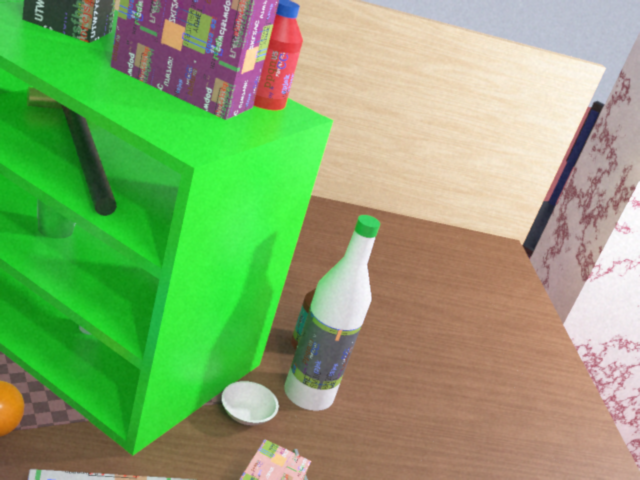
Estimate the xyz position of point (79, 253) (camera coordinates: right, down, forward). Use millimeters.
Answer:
(-323, 18, 1069)

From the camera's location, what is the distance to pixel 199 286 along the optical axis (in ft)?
3.02

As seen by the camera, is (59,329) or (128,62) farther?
(59,329)

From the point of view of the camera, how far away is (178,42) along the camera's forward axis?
0.90 m

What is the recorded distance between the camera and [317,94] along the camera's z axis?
5.290ft

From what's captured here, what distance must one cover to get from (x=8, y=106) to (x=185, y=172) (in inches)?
16.69

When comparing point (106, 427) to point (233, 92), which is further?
point (106, 427)

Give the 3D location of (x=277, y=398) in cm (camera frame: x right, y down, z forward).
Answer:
(-6.1, 22.9, 115.1)

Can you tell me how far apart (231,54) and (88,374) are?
1.573ft

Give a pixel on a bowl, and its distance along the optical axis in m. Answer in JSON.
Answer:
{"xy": [249, 403], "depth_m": 1.119}

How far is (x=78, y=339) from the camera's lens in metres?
1.12

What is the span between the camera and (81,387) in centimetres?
104.5

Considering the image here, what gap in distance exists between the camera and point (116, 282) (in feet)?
3.40

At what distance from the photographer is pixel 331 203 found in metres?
1.72

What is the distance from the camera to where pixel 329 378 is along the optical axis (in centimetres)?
112.2

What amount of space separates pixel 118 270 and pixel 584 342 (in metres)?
1.20

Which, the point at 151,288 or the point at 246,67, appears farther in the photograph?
the point at 151,288

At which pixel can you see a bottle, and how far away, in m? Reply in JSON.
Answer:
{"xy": [280, 58], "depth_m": 0.942}

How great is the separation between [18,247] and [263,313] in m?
0.34
